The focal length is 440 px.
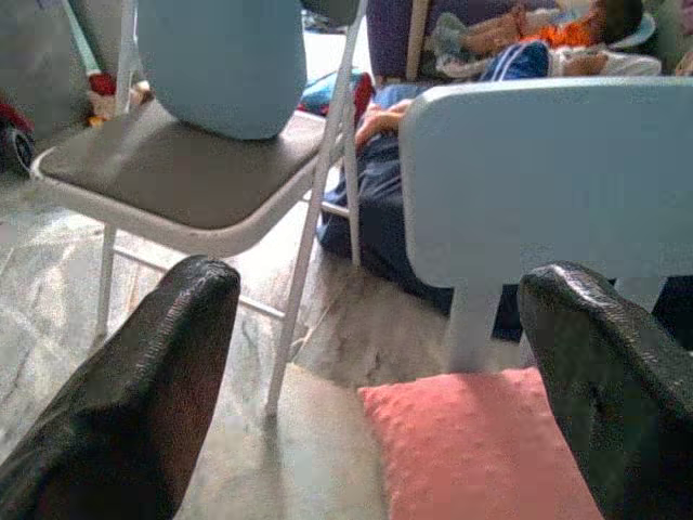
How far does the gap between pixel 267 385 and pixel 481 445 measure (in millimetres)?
530

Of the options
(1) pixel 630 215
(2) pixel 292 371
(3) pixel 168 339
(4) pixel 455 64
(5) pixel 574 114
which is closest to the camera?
(3) pixel 168 339

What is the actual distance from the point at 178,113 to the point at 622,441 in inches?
30.82

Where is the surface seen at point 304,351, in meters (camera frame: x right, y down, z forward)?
(-0.095, 0.189, 0.904)

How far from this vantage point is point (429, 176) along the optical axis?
363 mm

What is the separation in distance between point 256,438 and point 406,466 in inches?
17.78

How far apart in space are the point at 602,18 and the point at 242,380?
1.47m

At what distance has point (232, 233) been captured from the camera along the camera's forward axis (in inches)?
21.93

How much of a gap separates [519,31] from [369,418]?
4.925 feet

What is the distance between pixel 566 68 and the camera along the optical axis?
3.411ft

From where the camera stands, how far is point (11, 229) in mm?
1128

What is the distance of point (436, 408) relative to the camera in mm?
440

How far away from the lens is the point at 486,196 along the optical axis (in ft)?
1.24

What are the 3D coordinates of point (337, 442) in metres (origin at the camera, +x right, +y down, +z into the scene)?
(-0.025, 0.325, 0.782)

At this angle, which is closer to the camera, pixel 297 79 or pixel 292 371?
pixel 297 79

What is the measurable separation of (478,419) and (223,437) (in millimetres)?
522

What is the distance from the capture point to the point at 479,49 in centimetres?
140.2

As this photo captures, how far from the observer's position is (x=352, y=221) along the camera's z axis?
0.93 metres

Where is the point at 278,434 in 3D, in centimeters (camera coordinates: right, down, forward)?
(-13.0, 31.4, 78.8)

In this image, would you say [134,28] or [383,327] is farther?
[383,327]

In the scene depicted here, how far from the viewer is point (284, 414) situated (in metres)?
0.81

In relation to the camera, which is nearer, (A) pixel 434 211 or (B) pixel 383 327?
(A) pixel 434 211

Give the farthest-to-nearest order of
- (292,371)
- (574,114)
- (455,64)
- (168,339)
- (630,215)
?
(455,64) > (292,371) > (630,215) > (574,114) > (168,339)
